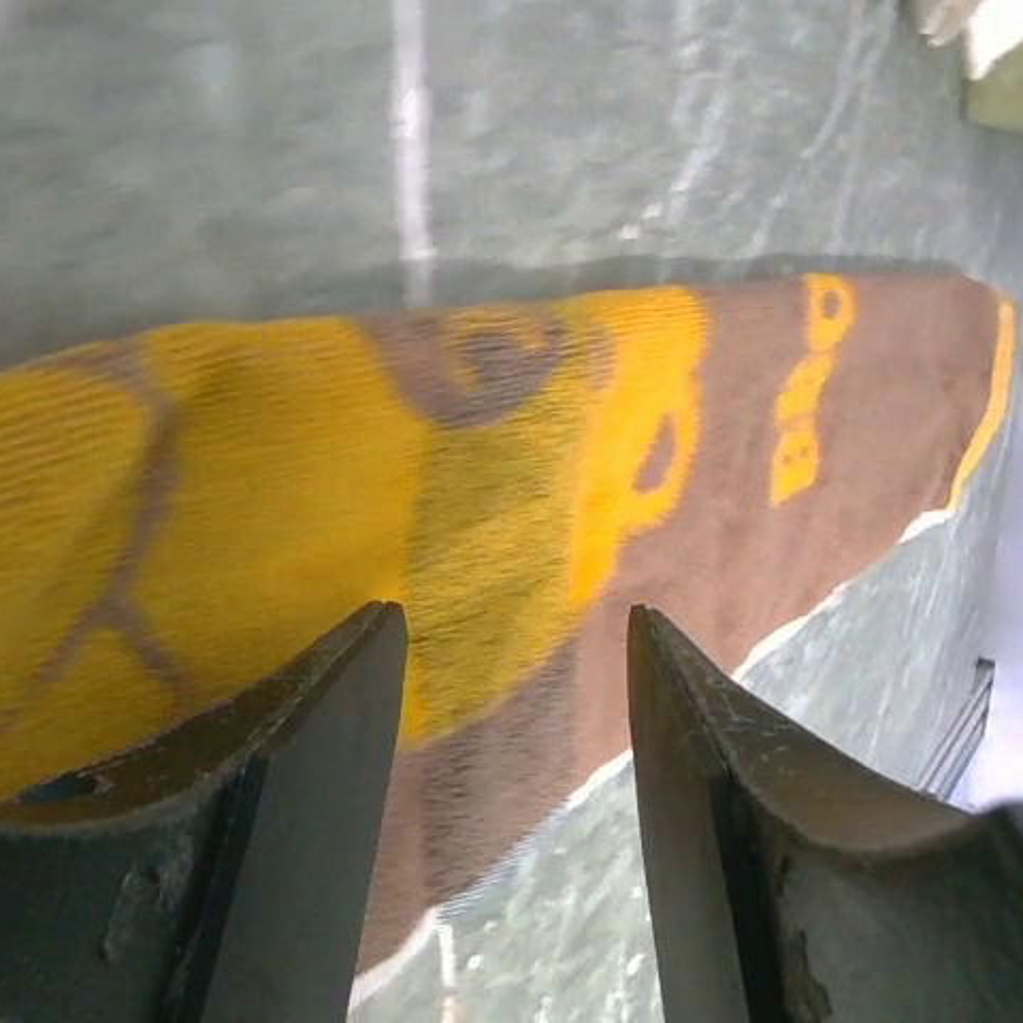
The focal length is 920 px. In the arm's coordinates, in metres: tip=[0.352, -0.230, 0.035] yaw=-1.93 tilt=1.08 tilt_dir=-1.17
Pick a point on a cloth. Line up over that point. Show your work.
Cloth: pixel (3, 563)
Going straight down, the gripper lands at: (418, 598)
Offset right in the picture ≈ -0.070 m
Offset up in the picture ≈ 0.023 m
Picture right, in the arm's axes = (cos(yaw), sin(yaw)) = (cos(-1.93), sin(-1.93)) = (-0.352, -0.936)
Picture up, in the arm's axes = (-sin(yaw), cos(yaw)) = (0.936, -0.352)
Move = offset right × picture right + offset up × picture up = -0.070 × (-0.352, -0.936) + 0.023 × (0.936, -0.352) = (0.046, 0.057) m
New position = tip + move = (0.352, -0.230) + (0.046, 0.057) = (0.398, -0.173) m
Length of the move = √(0.046² + 0.057²) = 0.073 m
Already lined up (within 0.02 m)? 0.073 ≥ 0.02, so no
